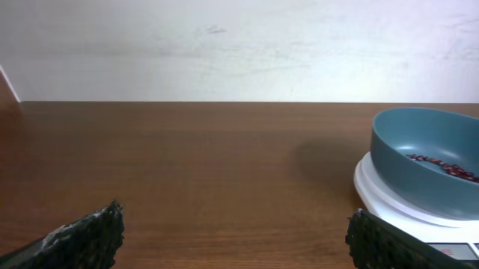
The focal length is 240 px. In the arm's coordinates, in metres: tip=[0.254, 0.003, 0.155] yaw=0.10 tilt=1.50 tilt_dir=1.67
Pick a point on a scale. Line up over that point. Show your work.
Scale: pixel (450, 235)
Where the gripper would land: below the image
Error right in the image ~ 0.225 m
Error up in the image ~ 0.106 m
Image right, in the arm's axes = (cos(yaw), sin(yaw)) = (cos(0.10), sin(0.10)) = (0.995, 0.100)
Image up, in the arm's axes = (-sin(yaw), cos(yaw)) = (-0.100, 0.995)
Move = error right * image right + error up * image up = 0.225 * (0.995, 0.100) + 0.106 * (-0.100, 0.995) = (0.213, 0.128) m
Target = tip + move = (0.254, 0.003) + (0.213, 0.128) = (0.467, 0.131) m
Distance to move = sqrt(0.213**2 + 0.128**2) = 0.249 m
Lined up to begin with (within 0.02 m)? 0.249 >= 0.02, so no
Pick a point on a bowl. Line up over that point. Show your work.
Bowl: pixel (435, 134)
Where the gripper would land: below the image
Error right in the image ~ 0.278 m
Error up in the image ~ 0.235 m
Image right, in the arm's axes = (cos(yaw), sin(yaw)) = (cos(0.10), sin(0.10)) = (0.995, 0.100)
Image up, in the arm's axes = (-sin(yaw), cos(yaw)) = (-0.100, 0.995)
Move = error right * image right + error up * image up = 0.278 * (0.995, 0.100) + 0.235 * (-0.100, 0.995) = (0.253, 0.262) m
Target = tip + move = (0.254, 0.003) + (0.253, 0.262) = (0.507, 0.265) m
Distance to move = sqrt(0.253**2 + 0.262**2) = 0.364 m
Lined up to begin with (within 0.02 m)? 0.364 >= 0.02, so no
